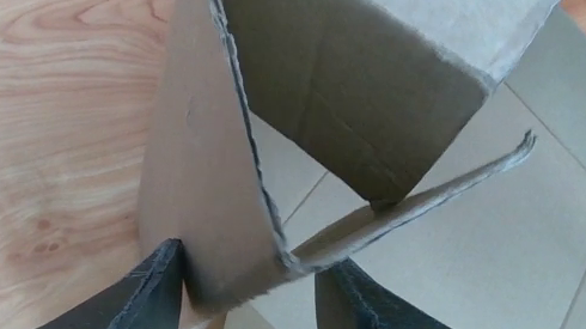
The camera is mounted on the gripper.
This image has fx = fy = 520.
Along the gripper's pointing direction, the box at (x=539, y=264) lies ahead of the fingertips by 95 mm.
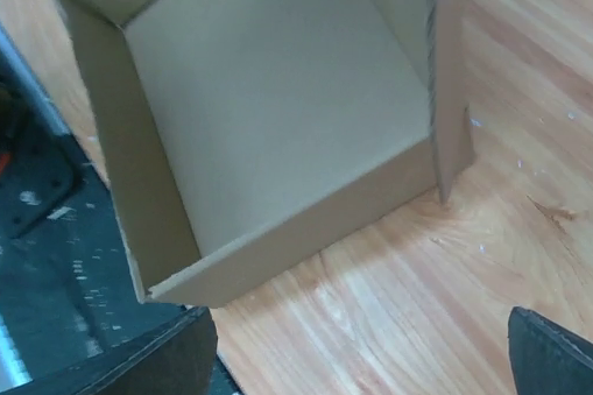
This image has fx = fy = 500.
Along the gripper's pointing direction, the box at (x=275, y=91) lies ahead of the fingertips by 228 mm.
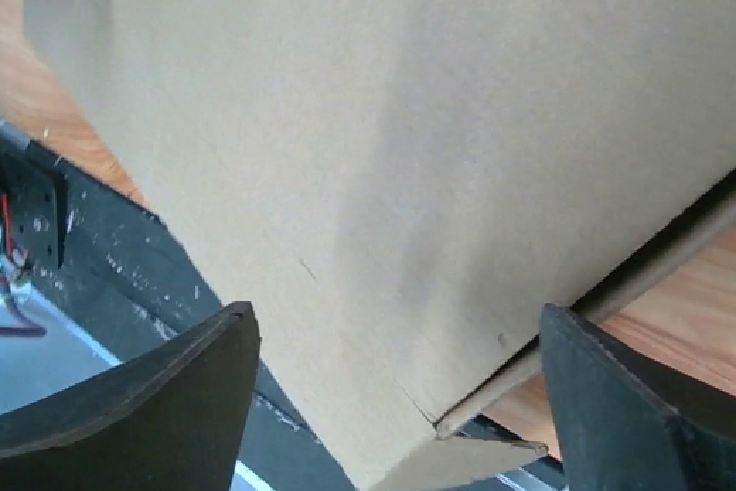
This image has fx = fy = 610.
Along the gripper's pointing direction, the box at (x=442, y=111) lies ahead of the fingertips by 47 mm.
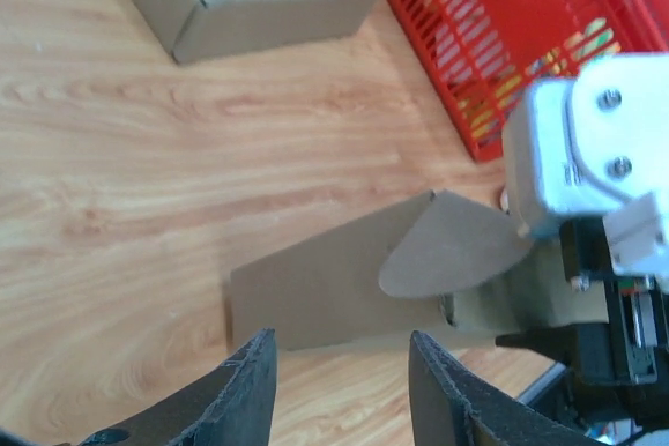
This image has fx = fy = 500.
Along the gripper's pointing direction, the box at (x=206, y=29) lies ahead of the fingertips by 324 mm.
